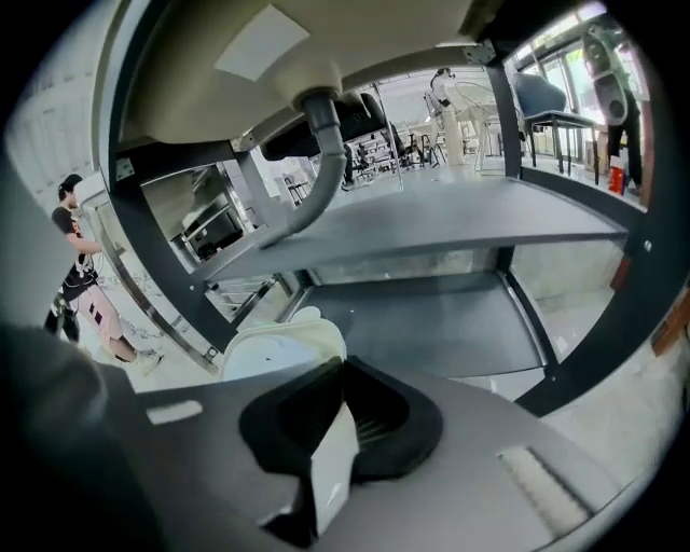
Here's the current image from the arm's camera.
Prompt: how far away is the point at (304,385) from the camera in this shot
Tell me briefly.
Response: Estimated at 6.8 centimeters.

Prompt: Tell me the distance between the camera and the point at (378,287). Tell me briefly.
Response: Somewhere near 49.2 centimeters.

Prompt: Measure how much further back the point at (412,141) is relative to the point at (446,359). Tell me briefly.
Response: Depth difference is 240.8 centimeters.

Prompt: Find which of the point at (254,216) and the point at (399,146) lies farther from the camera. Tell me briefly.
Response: The point at (399,146), it's more distant.

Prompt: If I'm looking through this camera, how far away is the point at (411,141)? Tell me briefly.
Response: Roughly 268.7 centimeters from the viewpoint.

